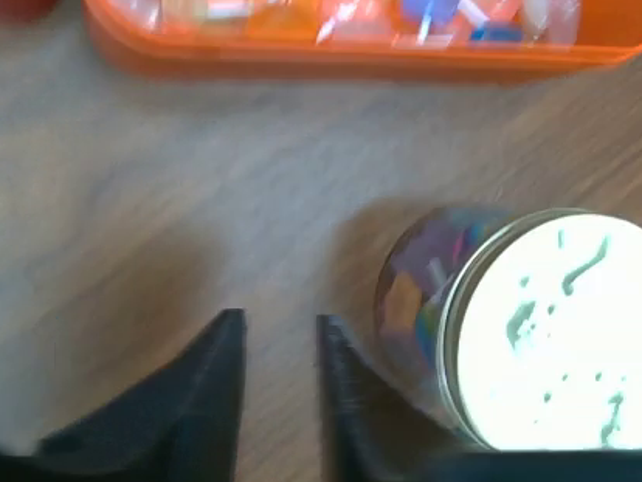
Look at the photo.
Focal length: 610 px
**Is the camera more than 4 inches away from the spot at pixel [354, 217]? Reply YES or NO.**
YES

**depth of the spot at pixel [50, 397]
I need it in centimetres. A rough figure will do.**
around 20 centimetres

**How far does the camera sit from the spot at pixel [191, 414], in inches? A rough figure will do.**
around 3 inches

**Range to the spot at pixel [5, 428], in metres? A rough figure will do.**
around 0.20 metres

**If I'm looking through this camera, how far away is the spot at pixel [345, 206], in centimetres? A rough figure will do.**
around 23 centimetres

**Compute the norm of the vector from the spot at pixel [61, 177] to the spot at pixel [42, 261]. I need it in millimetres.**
around 28 millimetres

